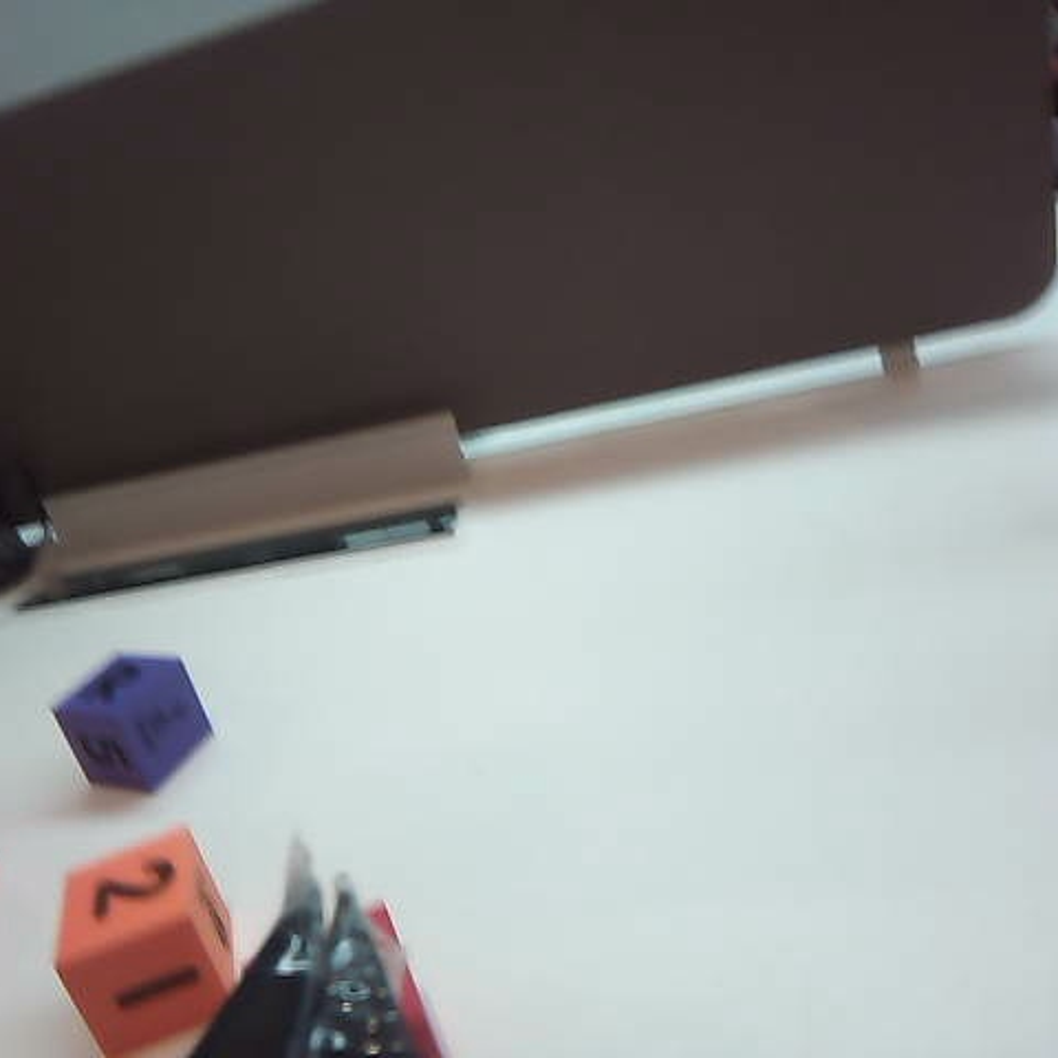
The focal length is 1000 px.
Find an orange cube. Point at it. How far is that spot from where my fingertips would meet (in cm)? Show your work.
Where the fingertips would meet: at (324, 915), depth ≈ 9.6 cm
Orange cube: at (146, 935), depth ≈ 36.0 cm
Forward = object depth - fingertip depth = 36.0 - 9.6 = 26.4 cm
Right of the fingertips ≈ -8.8 cm
Down from the fingertips ≈ 10.9 cm
Distance = √(forward² + right² + down²) = √(26.4² + (-8.8)² + 10.9²) = 29.9 cm
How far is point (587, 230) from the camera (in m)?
0.701
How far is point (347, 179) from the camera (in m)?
0.706
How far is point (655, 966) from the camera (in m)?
0.345
